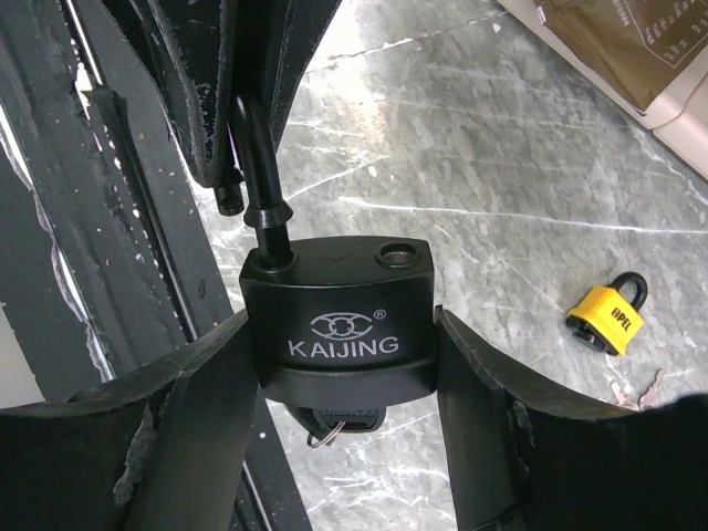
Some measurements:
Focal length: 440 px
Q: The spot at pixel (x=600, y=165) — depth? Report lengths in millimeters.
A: I'd estimate 345mm.
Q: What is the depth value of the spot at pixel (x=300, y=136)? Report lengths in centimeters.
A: 32.3cm, roughly.
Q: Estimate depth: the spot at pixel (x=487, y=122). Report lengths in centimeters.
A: Around 33.3cm.
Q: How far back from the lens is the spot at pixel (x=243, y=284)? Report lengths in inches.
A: 4.7in or so.
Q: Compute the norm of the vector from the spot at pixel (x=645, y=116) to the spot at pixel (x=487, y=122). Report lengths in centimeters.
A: I'd say 11.8cm.
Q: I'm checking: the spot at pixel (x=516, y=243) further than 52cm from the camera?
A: No
